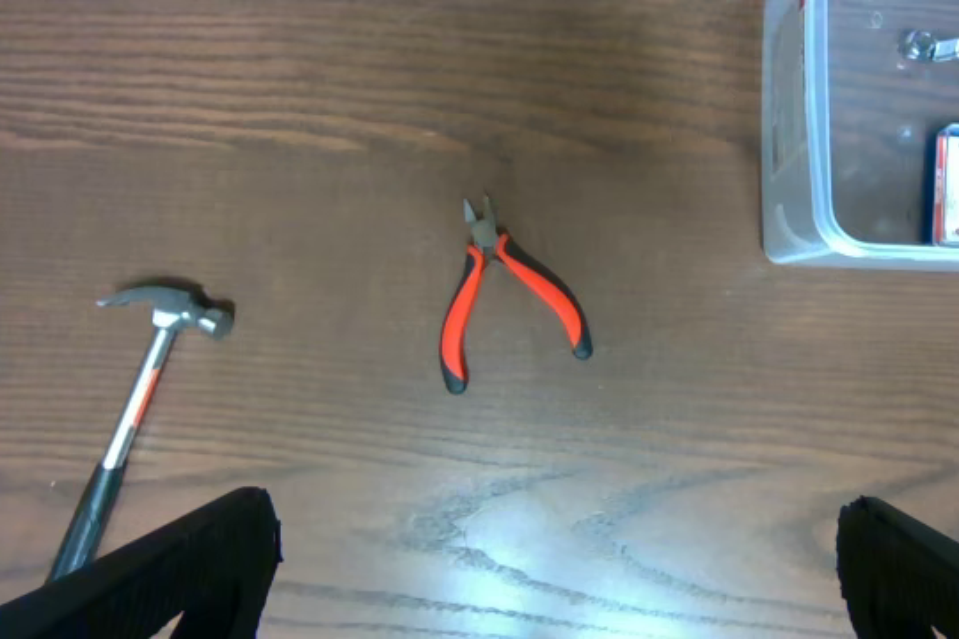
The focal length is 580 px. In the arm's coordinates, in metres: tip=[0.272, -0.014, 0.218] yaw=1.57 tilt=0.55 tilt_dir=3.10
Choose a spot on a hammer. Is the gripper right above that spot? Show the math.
Hammer: at (178, 309)
Spot straight below the gripper: (547, 416)
Offset right in the image ≈ -0.201 m
Offset up in the image ≈ 0.057 m
Image right, in the arm's axes = (cos(yaw), sin(yaw)) = (cos(1.57), sin(1.57)) = (0.001, 1.000)
Image up, in the arm's axes = (-sin(yaw), cos(yaw)) = (-1.000, 0.001)
Move = offset right × image right + offset up × image up = -0.201 × (0.001, 1.000) + 0.057 × (-1.000, 0.001) = (-0.057, -0.201) m
New position = tip + move = (0.272, -0.014) + (-0.057, -0.201) = (0.215, -0.215) m
Distance to move = √((-0.057)² + (-0.201)²) = 0.209 m
Lined up (within 0.02 m)? 0.209 ≥ 0.02, so no
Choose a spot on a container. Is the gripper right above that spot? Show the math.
Container: at (862, 103)
Spot straight below the gripper: (547, 416)
Offset right in the image ≈ 0.185 m
Offset up in the image ≈ 0.182 m
Image right, in the arm's axes = (cos(yaw), sin(yaw)) = (cos(1.57), sin(1.57)) = (0.001, 1.000)
Image up, in the arm's axes = (-sin(yaw), cos(yaw)) = (-1.000, 0.001)
Move = offset right × image right + offset up × image up = 0.185 × (0.001, 1.000) + 0.182 × (-1.000, 0.001) = (-0.182, 0.185) m
New position = tip + move = (0.272, -0.014) + (-0.182, 0.185) = (0.090, 0.171) m
Distance to move = √((-0.182)² + 0.185²) = 0.260 m
Lined up (within 0.02 m)? 0.260 ≥ 0.02, so no
